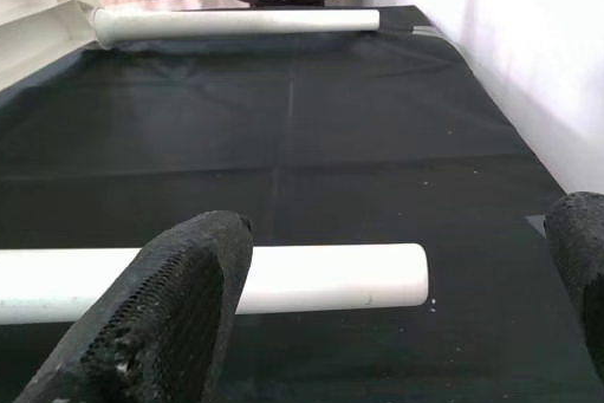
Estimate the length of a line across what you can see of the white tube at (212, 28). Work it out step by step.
Physical size ~ 37.4 cm
Opposite edges: (95, 28), (377, 28)
Size in pixels = 377 - 95 = 282 px
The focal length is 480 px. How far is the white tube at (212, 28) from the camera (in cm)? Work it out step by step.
Distance from the camera = focal length * physical size / size in pixels = 480 * 37.4 / 282 = 63.7 cm
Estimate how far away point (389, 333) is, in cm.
23.0
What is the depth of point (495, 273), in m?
0.266
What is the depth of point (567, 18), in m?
0.385
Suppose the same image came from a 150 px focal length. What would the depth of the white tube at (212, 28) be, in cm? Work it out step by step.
Distance from the camera = focal length * physical size / size in pixels = 150 * 37.4 / 282 = 19.9 cm
